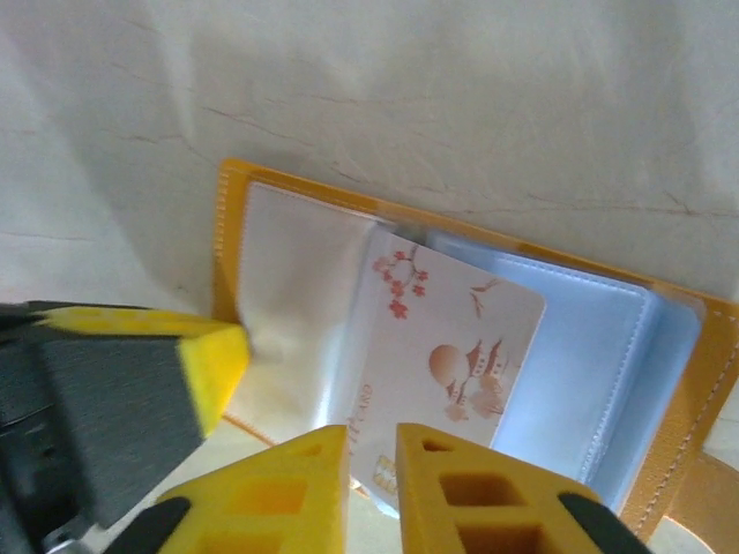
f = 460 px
Query: Looking at this photo, is the surface at x=428, y=276 farther from the camera than the surface at x=191, y=229?
Options: No | Yes
Result: No
Query: Looking at this photo, what's the depth of the surface at x=450, y=382?
Options: 77 millimeters | 46 millimeters | 131 millimeters
Result: 131 millimeters
Query: what is the distance from camera to the surface at x=408, y=109 minus the distance to the surface at x=733, y=290
Options: 25 millimeters | 48 millimeters | 13 millimeters
Result: 25 millimeters
Query: distance from camera to the surface at x=719, y=225?
Options: 108 millimeters | 196 millimeters | 643 millimeters | 355 millimeters
Result: 108 millimeters
Query: Check whether the distance from the camera to the surface at x=392, y=209 exceeds 70 millimeters.
Options: Yes | No
Result: Yes
Query: Let me check the distance from the surface at x=408, y=109 to the surface at x=733, y=290.
Options: 54 millimeters | 174 millimeters | 97 millimeters | 314 millimeters
Result: 97 millimeters
